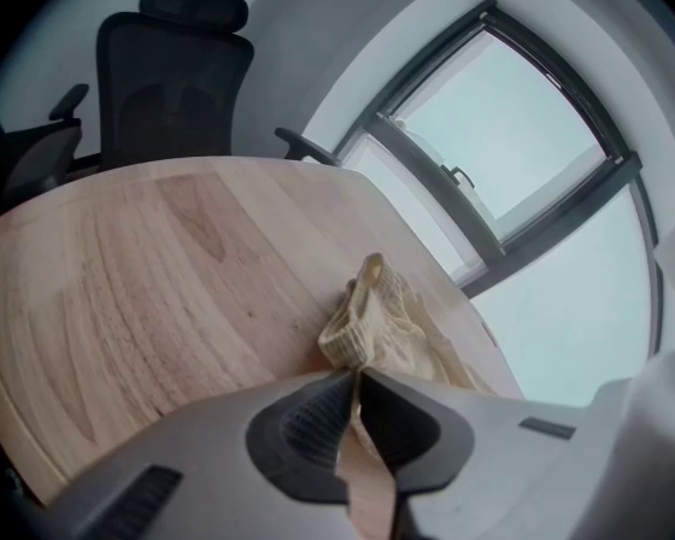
Question: I'd like to know which is nearer the camera: the spot at <352, 158> or the spot at <247, 304>. Tell me briefly.
Answer: The spot at <247, 304> is closer to the camera.

Question: I'd like to know which is nearer the camera: the spot at <391, 400> or the spot at <230, 357>. Tell me briefly.
Answer: The spot at <391, 400> is closer to the camera.

Question: I'd like to know which is nearer the camera: the spot at <404, 265> or the spot at <393, 201>. Tell me briefly.
Answer: The spot at <404, 265> is closer to the camera.

